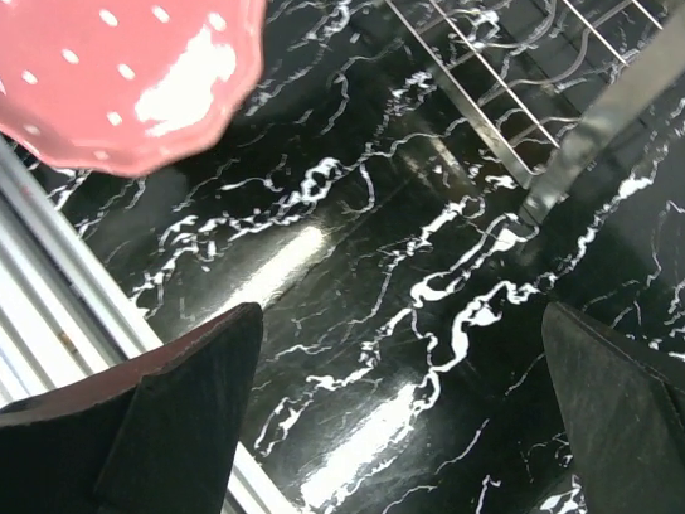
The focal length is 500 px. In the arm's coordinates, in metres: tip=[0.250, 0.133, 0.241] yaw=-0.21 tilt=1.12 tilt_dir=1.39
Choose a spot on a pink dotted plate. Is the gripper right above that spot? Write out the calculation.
Pink dotted plate: pixel (131, 47)
Spot straight below the gripper: (423, 351)
Offset right in the image: about -0.177 m
Offset up in the image: about 0.182 m
Image right, in the arm's axes = (cos(yaw), sin(yaw)) = (cos(-0.21), sin(-0.21)) = (0.978, -0.208)
Image up, in the arm's axes = (-sin(yaw), cos(yaw)) = (0.208, 0.978)
Move = offset right * image right + offset up * image up = -0.177 * (0.978, -0.208) + 0.182 * (0.208, 0.978) = (-0.135, 0.215) m
Target = tip + move = (0.250, 0.133) + (-0.135, 0.215) = (0.115, 0.348) m
Distance to move = sqrt((-0.135)^2 + 0.215^2) = 0.254 m
Lined up (within 0.02 m)? 0.254 >= 0.02, so no
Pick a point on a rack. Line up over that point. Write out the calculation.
Rack: pixel (525, 28)
Spot straight below the gripper: (423, 351)
Offset right in the image: about 0.093 m
Offset up in the image: about 0.272 m
Image right, in the arm's axes = (cos(yaw), sin(yaw)) = (cos(-0.21), sin(-0.21)) = (0.978, -0.208)
Image up, in the arm's axes = (-sin(yaw), cos(yaw)) = (0.208, 0.978)
Move = offset right * image right + offset up * image up = 0.093 * (0.978, -0.208) + 0.272 * (0.208, 0.978) = (0.148, 0.247) m
Target = tip + move = (0.250, 0.133) + (0.148, 0.247) = (0.398, 0.380) m
Distance to move = sqrt(0.148^2 + 0.247^2) = 0.288 m
Lined up before moving (within 0.02 m)? 0.288 >= 0.02, so no
